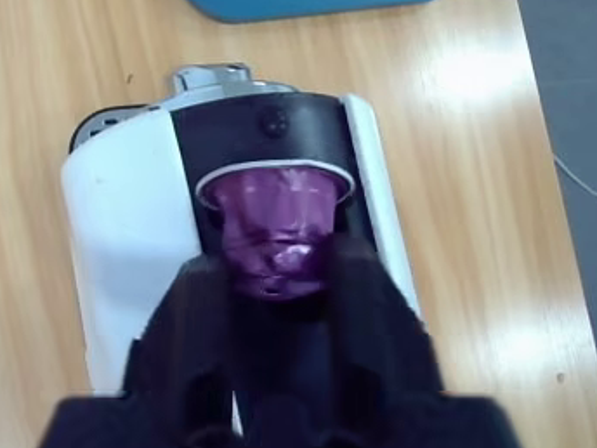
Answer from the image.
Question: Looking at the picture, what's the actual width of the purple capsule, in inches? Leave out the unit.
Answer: 1.0

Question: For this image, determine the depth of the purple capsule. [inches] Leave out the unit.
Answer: 4.3

